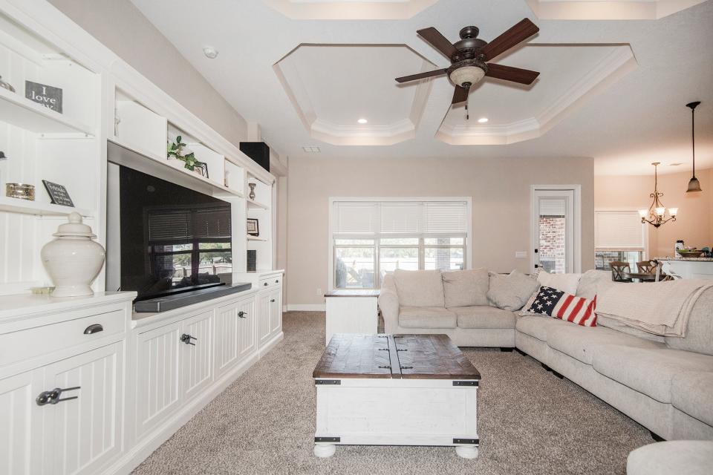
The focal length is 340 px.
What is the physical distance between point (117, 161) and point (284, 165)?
4018 mm

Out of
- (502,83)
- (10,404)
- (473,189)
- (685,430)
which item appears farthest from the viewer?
(473,189)

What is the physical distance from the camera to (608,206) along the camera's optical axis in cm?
783

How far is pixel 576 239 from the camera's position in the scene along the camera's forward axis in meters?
6.20

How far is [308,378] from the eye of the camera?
2875 millimetres

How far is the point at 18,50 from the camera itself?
155cm

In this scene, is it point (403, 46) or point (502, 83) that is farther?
point (502, 83)

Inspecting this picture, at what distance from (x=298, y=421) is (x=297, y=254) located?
13.9ft

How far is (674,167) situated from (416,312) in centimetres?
716

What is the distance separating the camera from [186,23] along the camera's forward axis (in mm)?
2506

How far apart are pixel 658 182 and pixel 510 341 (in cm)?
698

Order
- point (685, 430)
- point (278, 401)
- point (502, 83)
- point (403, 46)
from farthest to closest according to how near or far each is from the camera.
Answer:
point (502, 83), point (403, 46), point (278, 401), point (685, 430)

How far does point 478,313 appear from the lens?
11.8 feet

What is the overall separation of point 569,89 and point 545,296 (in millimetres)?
2513

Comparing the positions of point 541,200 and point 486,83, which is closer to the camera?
point 486,83

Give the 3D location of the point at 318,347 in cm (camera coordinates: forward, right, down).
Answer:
(381, -43, 124)

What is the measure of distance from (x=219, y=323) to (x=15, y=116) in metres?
1.75

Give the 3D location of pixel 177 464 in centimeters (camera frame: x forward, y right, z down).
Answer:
(172, -91, 115)

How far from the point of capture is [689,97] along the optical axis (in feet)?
12.4

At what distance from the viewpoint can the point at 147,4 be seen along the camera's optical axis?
2.33m

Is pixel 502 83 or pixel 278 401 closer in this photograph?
pixel 278 401

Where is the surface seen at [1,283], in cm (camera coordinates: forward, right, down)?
(147, -153, 20)

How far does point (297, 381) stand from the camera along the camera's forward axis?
2.82 metres
